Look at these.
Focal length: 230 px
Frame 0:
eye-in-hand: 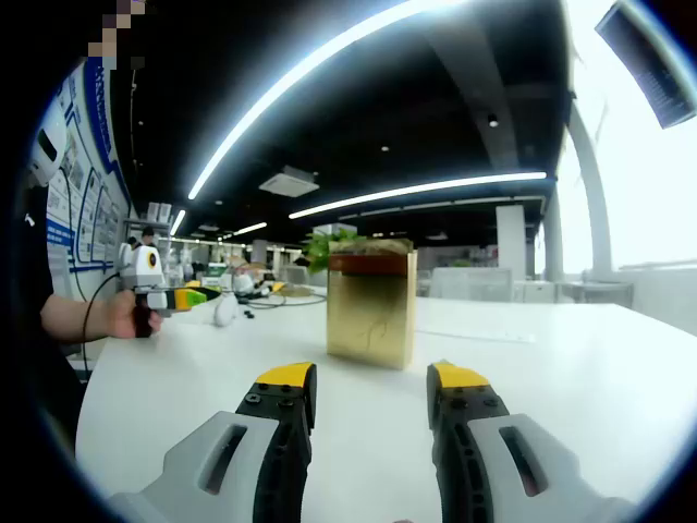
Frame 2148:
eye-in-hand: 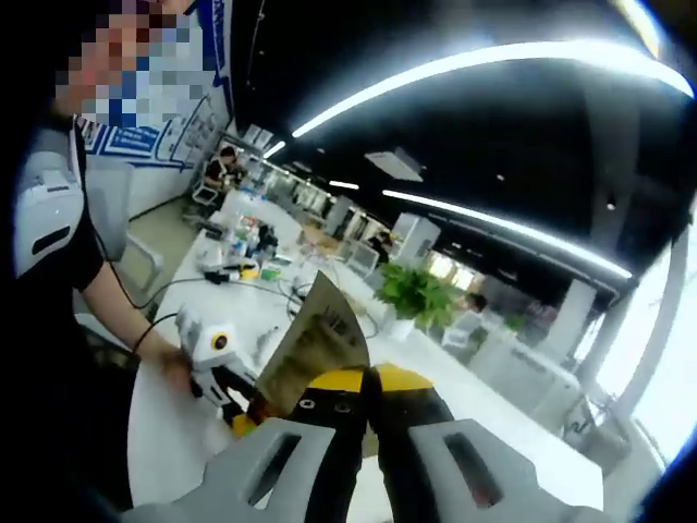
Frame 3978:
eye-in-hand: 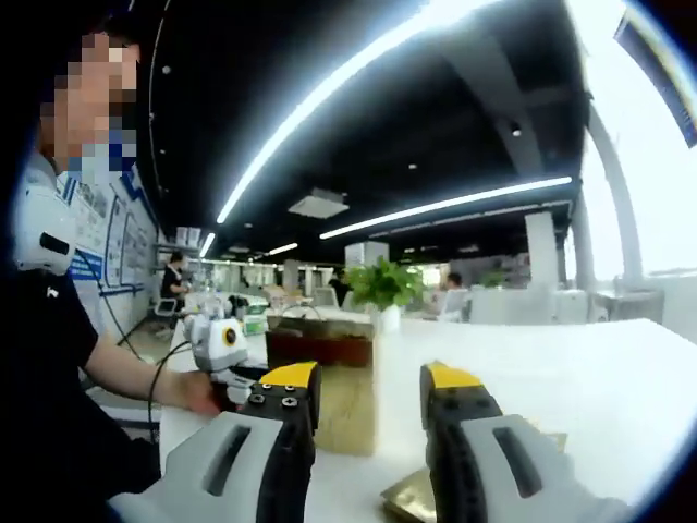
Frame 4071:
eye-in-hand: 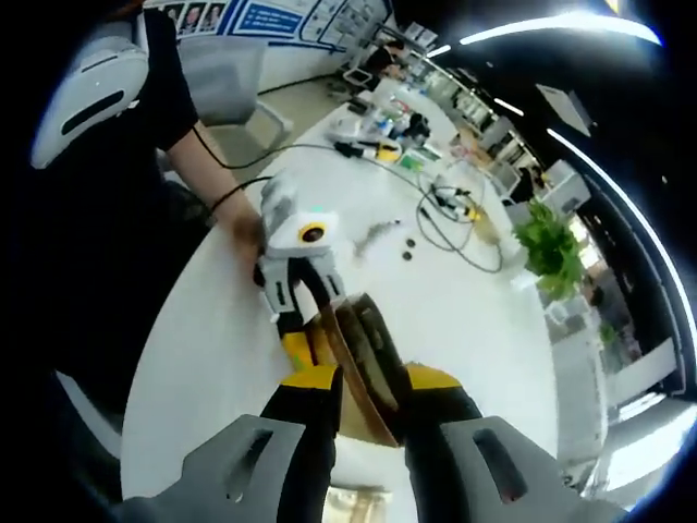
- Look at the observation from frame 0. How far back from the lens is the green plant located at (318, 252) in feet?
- I'd estimate 3.1 ft.
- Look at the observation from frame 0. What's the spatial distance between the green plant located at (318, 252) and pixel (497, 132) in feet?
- Approximately 9.7 ft.
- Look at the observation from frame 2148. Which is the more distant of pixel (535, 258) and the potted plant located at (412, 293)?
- The more distant is pixel (535, 258).
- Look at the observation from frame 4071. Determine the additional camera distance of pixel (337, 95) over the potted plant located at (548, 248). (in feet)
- I'd say 8.5 ft.
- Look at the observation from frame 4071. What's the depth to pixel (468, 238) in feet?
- Roughly 2.4 ft from the viewpoint.
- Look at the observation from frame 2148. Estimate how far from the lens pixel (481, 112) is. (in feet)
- Around 6.4 ft.
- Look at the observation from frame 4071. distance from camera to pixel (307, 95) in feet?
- The depth is 9.3 ft.
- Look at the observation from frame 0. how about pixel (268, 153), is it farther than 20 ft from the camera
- no
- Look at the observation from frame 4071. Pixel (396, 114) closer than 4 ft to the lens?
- yes
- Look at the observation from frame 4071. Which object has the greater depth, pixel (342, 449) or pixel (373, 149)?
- The more distant is pixel (373, 149).
